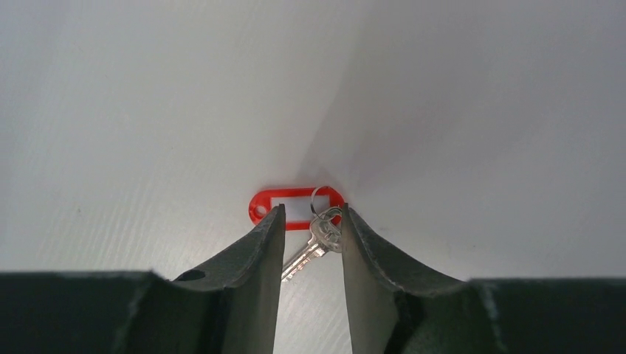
**Question:** By how much, and which way, is the red-tagged key at pixel (294, 197) off to the side of the gripper? Round it.
**Answer:** 1 cm left

**Question:** What is the depth value of the red-tagged key at pixel (294, 197)?
[a] 25 cm
[b] 17 cm
**Answer:** [b]

